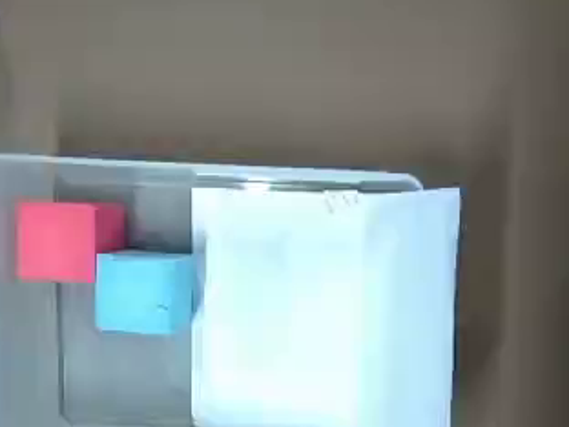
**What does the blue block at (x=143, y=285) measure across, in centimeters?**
7.1

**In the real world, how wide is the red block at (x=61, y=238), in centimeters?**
8.0

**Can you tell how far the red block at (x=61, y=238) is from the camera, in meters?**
0.540

